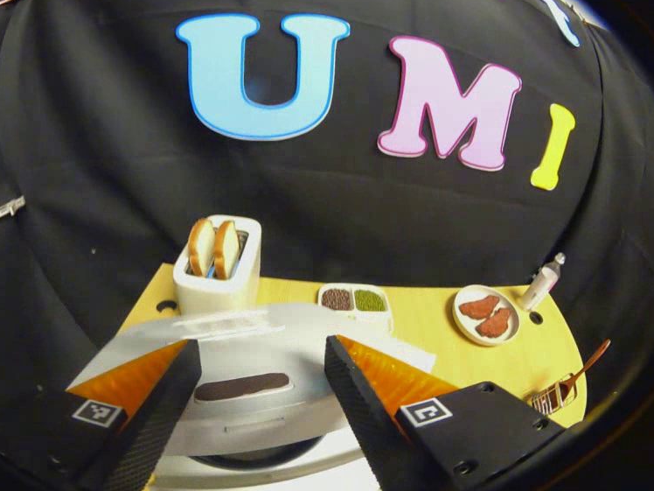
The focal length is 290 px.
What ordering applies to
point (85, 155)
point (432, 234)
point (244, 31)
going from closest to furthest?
point (244, 31) < point (85, 155) < point (432, 234)

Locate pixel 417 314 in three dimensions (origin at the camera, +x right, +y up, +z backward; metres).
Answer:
(0.223, -0.185, -0.630)

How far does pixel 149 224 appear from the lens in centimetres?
57.2

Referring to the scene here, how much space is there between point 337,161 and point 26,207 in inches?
30.92

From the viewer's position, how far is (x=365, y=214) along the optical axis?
0.623 meters

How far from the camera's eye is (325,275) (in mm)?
717

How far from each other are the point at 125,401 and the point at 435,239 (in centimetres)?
71.1

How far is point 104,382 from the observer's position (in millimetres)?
79

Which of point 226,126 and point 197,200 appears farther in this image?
point 197,200

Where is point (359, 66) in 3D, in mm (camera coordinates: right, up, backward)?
(87, 375, -427)

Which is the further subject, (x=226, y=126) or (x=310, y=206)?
(x=310, y=206)

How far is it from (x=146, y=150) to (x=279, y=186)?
300mm

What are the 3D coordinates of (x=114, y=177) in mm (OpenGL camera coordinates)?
(-467, 172, -472)

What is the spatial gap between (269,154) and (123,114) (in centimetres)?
33.0

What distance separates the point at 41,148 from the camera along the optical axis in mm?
352

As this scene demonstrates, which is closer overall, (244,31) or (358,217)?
(244,31)

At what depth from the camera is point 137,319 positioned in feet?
1.601

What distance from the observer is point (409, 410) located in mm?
81

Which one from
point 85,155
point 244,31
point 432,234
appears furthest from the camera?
point 432,234

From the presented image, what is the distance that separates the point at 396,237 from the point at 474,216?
0.750 feet

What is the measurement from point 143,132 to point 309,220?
16.56 inches

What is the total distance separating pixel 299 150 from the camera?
0.518 meters

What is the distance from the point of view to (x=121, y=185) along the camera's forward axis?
0.488 metres
